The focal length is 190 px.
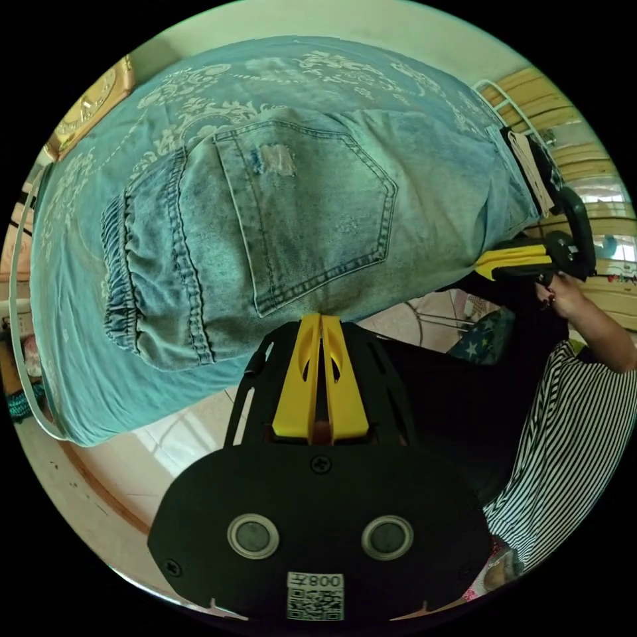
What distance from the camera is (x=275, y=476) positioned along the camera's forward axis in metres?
0.044

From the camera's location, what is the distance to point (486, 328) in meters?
0.358

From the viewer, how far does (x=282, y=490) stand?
40mm

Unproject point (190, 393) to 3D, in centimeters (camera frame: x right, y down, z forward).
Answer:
(-21.8, 11.6, 25.5)

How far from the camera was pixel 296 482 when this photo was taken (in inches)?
1.68

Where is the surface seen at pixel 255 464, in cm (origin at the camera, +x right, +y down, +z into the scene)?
(-2.0, 4.3, 4.7)

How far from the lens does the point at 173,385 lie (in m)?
0.238

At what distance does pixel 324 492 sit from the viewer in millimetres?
40

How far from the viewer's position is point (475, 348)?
0.351 m

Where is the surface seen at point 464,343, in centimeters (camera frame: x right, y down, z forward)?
(35.4, 4.6, 37.8)

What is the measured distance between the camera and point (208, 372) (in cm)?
25.4

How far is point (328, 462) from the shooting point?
49 mm
